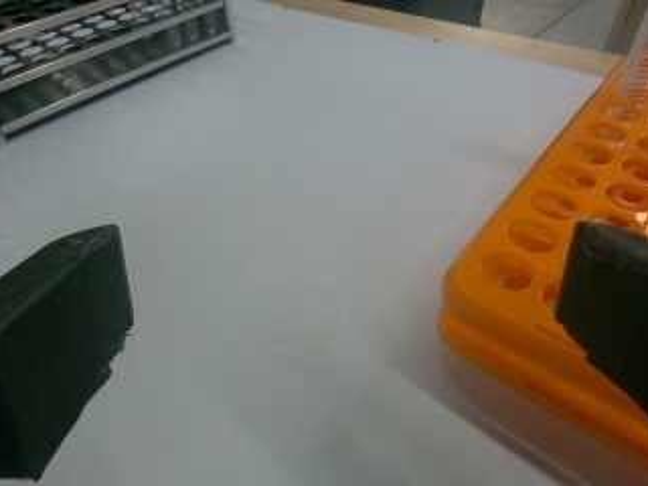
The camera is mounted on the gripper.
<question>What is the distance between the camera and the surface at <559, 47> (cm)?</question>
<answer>44.5 cm.</answer>
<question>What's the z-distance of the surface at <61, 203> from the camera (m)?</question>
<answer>0.280 m.</answer>
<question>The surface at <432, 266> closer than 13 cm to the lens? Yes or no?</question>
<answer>No.</answer>
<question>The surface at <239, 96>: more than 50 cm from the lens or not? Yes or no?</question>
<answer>No.</answer>
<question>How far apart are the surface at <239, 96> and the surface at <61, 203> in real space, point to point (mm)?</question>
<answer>166 mm.</answer>
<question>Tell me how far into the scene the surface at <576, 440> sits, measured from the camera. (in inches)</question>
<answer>6.4 in.</answer>
